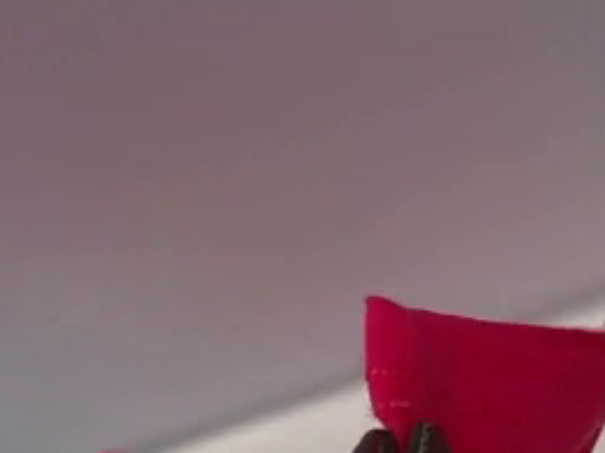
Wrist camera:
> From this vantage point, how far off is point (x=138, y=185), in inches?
Point (x=138, y=185) sits about 19.0in away.
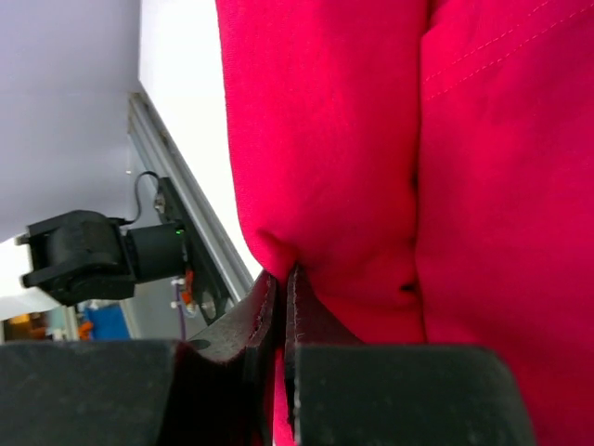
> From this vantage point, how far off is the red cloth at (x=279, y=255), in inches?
The red cloth at (x=279, y=255) sits about 5.2in away.
